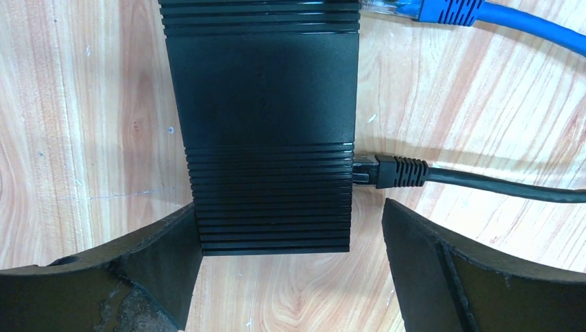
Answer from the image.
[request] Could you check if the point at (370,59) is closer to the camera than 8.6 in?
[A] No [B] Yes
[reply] B
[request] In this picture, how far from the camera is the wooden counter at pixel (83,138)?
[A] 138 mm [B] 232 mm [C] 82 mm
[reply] A
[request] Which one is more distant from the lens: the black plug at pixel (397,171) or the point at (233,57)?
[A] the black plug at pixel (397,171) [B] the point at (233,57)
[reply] A
